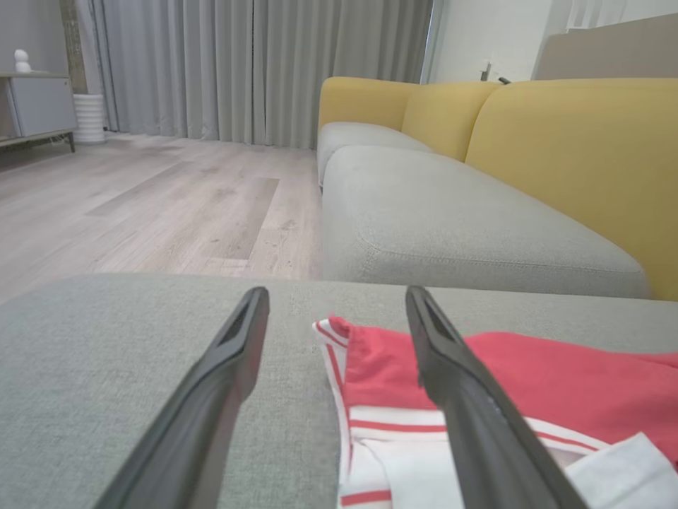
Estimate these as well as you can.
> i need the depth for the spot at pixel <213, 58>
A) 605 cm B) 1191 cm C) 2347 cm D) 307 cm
D
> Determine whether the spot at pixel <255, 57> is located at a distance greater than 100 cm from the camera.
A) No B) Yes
B
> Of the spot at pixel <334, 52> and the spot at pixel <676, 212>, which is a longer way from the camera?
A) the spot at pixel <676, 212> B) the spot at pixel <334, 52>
B
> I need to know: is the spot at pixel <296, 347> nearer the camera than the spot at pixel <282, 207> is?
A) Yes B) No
A
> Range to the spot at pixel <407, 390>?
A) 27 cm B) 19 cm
B
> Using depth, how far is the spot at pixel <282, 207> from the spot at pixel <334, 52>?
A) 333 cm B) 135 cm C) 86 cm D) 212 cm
D
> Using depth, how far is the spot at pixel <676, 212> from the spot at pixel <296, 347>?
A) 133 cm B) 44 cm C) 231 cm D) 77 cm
D
